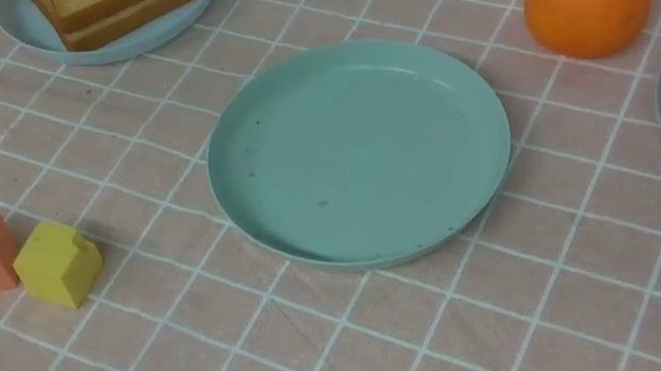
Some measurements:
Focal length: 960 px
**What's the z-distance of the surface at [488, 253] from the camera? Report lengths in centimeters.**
about 56.3 cm

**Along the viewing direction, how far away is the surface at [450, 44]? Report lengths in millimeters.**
about 679 mm

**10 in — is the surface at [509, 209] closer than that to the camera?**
no

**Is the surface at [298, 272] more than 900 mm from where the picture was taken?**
no

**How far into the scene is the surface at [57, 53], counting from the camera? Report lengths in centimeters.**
about 69.3 cm

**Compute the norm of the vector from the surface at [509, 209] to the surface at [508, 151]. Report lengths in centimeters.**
about 3.5 cm

